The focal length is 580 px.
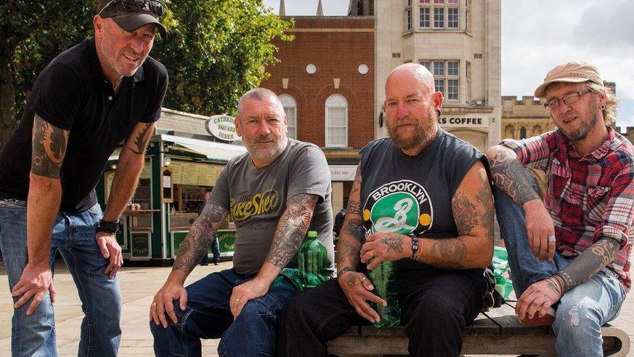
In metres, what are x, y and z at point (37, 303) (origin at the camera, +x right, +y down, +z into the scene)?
(-1.21, 0.54, 2.53)

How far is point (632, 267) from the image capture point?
13018mm

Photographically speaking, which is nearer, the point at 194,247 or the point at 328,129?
the point at 194,247

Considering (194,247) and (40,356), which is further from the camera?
(194,247)

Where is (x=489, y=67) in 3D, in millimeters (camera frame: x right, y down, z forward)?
(7868, -5024, 26530)

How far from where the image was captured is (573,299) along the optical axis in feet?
8.12

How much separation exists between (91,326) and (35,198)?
803mm

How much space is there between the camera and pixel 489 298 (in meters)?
2.84

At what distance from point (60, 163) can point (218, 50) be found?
1583 cm

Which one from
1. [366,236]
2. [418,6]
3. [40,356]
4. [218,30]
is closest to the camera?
[40,356]

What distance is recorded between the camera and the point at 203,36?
17.3 meters

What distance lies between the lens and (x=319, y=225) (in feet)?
10.7

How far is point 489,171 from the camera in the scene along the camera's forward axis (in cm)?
285

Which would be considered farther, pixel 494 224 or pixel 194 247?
pixel 194 247

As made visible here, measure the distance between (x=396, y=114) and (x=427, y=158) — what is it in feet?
0.87

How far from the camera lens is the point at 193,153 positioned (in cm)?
1414

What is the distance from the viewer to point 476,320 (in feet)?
8.93

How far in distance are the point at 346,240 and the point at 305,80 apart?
23942mm

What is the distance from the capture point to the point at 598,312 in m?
2.44

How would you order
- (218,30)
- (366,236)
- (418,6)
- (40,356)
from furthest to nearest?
1. (418,6)
2. (218,30)
3. (366,236)
4. (40,356)

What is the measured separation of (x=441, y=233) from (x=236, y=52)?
16.7m

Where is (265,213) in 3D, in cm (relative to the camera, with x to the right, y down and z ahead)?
(-28, 19, 319)

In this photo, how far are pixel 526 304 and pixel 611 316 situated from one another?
0.52 meters
